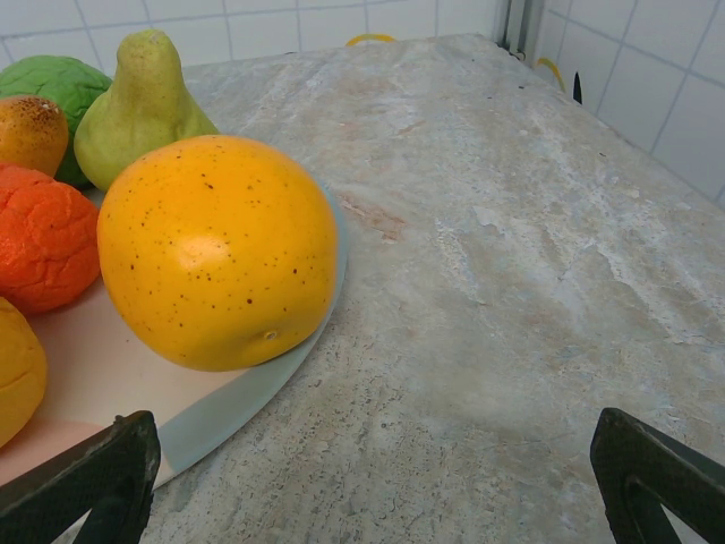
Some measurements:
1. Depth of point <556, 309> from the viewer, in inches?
About 7.4 in.
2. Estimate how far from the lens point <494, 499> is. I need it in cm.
About 13.4 cm.
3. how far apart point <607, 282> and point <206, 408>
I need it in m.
About 0.175 m.
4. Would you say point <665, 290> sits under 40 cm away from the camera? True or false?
True.
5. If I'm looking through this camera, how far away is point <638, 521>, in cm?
About 8.0 cm.
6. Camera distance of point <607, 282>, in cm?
About 19.7 cm.
